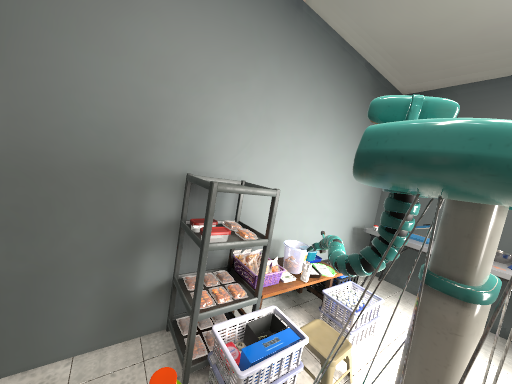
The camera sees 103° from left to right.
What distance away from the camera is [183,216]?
134.1cm

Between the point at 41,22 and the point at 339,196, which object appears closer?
the point at 41,22

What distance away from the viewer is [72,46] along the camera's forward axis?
0.94m

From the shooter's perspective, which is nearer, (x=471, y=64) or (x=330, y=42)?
(x=330, y=42)

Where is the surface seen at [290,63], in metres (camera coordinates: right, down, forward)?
(0.281, -1.045, 1.659)

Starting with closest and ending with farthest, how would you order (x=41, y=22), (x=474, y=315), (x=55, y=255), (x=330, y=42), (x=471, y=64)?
(x=474, y=315) → (x=41, y=22) → (x=55, y=255) → (x=330, y=42) → (x=471, y=64)

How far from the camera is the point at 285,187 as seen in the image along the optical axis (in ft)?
6.13

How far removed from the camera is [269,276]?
1417mm

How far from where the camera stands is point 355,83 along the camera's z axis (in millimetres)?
2193

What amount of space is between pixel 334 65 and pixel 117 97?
187.0cm

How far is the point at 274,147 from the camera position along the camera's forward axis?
1716 millimetres

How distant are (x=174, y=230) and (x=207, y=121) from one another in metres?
0.76

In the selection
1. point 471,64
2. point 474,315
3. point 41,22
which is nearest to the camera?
point 474,315

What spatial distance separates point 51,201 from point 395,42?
2859 mm

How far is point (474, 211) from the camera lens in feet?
1.51

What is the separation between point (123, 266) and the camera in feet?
4.01

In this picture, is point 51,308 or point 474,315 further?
point 51,308

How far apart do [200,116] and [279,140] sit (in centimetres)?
69.5

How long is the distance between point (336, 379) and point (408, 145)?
155.6 centimetres

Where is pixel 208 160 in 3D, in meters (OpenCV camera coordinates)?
(-0.328, -0.217, 1.407)

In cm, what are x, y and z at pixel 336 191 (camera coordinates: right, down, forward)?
(92.4, -0.6, 234.2)

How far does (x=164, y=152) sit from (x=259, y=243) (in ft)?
2.62

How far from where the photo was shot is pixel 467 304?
0.45 meters
